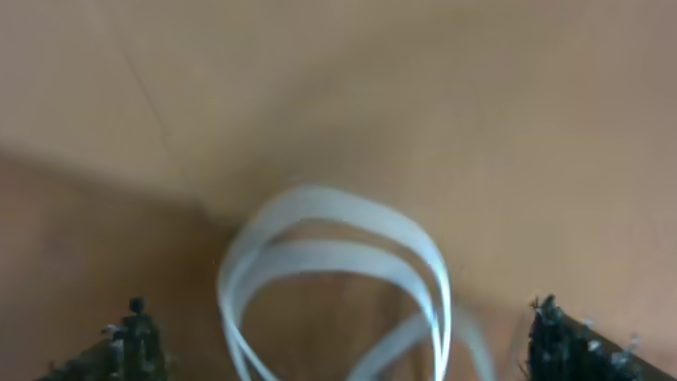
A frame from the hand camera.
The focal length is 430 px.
[request] Please estimate how far the spot at pixel [127, 313] lies from the spot at pixel [604, 369]. Use metres. Leave out the unit.
[reply] 0.213
[request] Please estimate how far the spot at pixel [136, 284] lies from the spot at pixel [41, 35]. Use metres. Leave out the unit.
[reply] 0.124
[request] Please estimate how far the spot at pixel [523, 219] lies from the spot at pixel [512, 276]. Use metres. Leave out the unit.
[reply] 0.038
[request] Is it the spot at pixel [512, 276] or the spot at pixel [604, 369] that's farther from the camera?
[reply] spot at pixel [512, 276]
